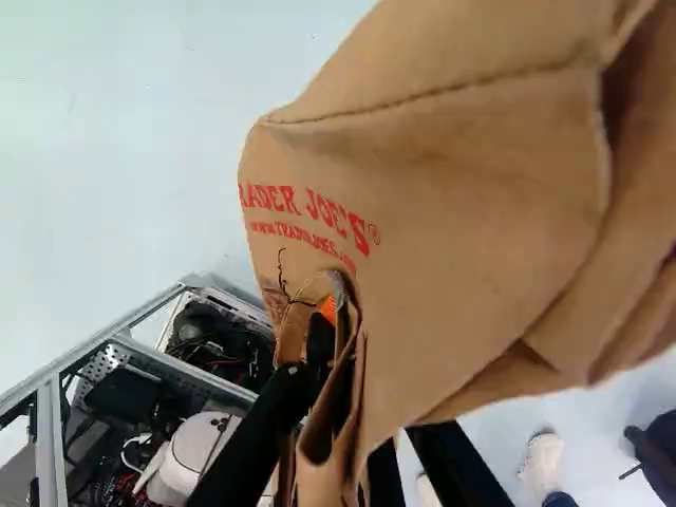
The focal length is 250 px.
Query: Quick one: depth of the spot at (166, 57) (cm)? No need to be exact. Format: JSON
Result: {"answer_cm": 54}
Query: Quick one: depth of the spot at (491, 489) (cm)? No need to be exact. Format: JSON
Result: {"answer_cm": 8}
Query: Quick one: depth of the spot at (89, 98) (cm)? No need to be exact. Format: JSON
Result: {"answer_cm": 56}
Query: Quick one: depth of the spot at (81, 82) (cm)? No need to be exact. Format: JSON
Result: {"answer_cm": 55}
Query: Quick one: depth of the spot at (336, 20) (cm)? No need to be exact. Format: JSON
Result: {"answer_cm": 53}
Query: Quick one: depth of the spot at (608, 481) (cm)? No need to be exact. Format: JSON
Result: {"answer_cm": 106}
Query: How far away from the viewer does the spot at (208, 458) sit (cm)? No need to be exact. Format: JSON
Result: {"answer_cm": 30}
